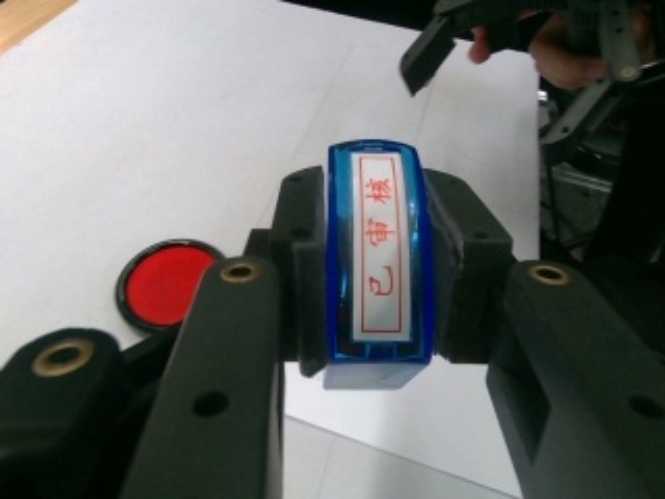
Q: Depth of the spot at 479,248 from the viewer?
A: 8.3 cm
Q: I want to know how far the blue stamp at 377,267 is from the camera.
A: 9.6 cm
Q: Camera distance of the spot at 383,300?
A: 9.5 cm
